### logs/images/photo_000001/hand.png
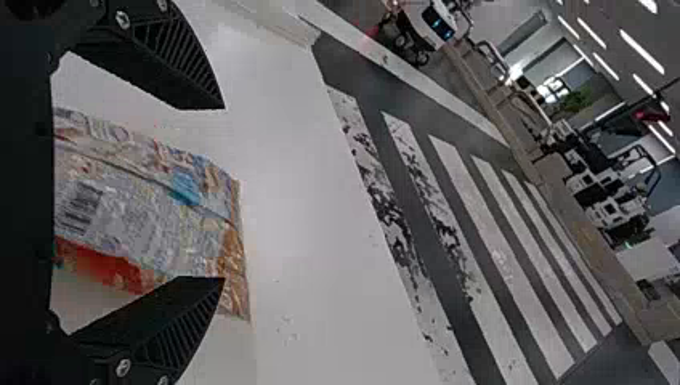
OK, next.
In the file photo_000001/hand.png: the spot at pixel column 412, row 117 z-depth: 3.43 m
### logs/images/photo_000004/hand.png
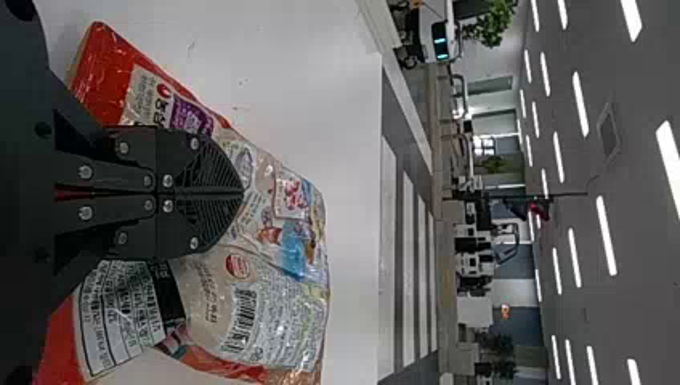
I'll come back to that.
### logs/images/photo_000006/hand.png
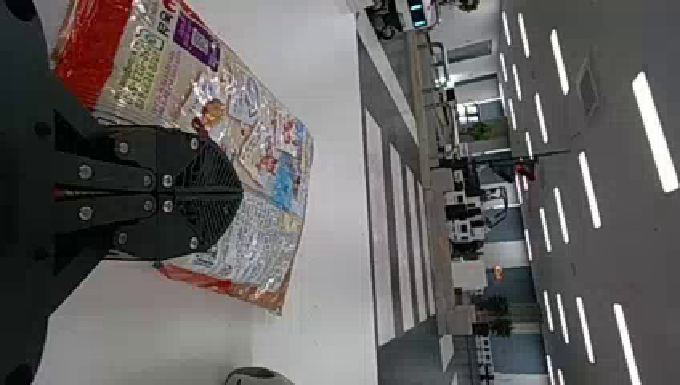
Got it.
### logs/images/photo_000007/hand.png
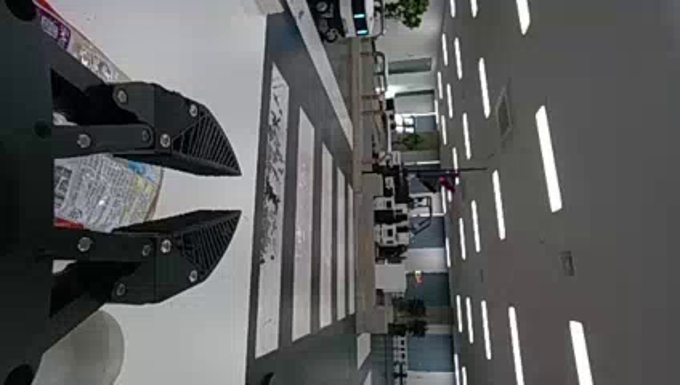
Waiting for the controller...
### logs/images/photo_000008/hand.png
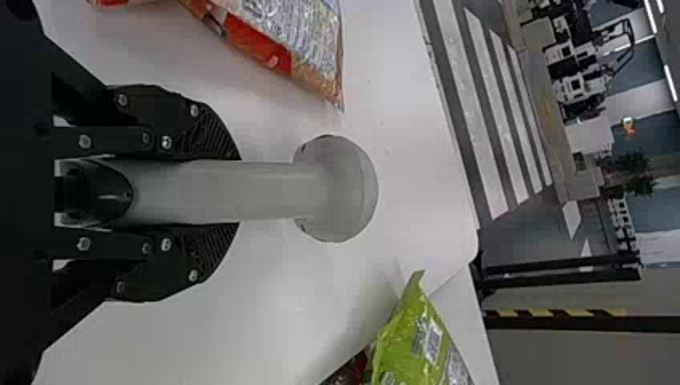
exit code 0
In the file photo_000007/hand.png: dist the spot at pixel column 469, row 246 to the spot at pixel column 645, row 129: 7.56 m
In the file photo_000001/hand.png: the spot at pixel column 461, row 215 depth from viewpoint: 2.87 m
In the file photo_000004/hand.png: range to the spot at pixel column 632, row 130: 4.26 m
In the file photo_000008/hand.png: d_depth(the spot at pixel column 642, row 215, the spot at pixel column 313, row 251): 11.53 m
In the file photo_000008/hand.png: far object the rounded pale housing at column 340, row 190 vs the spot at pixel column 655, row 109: the spot at pixel column 655, row 109
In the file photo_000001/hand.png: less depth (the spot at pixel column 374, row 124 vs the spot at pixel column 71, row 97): the spot at pixel column 71, row 97
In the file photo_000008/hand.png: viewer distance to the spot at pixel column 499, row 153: 3.57 m
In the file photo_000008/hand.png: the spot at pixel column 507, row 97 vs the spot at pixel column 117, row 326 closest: the spot at pixel column 117, row 326
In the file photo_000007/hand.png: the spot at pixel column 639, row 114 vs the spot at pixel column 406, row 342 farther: the spot at pixel column 406, row 342
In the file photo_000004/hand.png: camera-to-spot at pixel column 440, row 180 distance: 6.79 m
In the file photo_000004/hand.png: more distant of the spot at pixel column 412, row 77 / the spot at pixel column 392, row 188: the spot at pixel column 412, row 77
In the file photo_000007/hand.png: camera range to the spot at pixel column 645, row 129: 2.43 m
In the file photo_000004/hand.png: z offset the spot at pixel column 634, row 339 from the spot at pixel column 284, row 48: 4.38 m
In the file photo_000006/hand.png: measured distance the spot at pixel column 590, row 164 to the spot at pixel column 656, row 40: 2.57 m
